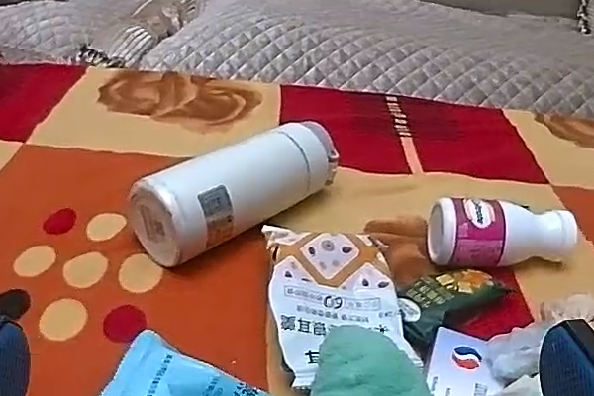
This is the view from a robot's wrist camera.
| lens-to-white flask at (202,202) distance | 40.1 cm |
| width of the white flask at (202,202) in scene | 6.0 cm |
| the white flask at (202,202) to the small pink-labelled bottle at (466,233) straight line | 18.1 cm |
